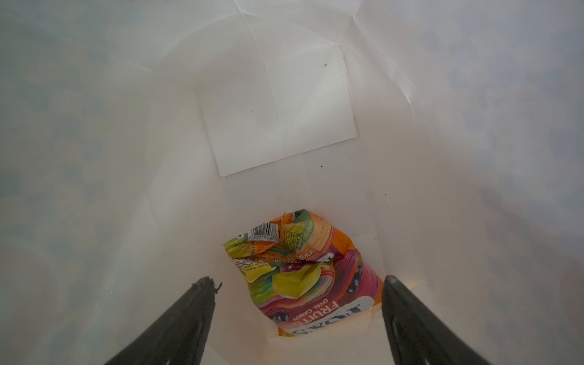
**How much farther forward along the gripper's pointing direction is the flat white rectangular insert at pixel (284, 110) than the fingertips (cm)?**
15.0 centimeters.

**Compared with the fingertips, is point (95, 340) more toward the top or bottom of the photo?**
Bottom.

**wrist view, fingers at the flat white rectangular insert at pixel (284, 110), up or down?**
Up.

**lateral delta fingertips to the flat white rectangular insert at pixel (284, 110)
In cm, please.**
1.0 centimeters to the left.

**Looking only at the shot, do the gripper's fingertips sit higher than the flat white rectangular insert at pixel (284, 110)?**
No.

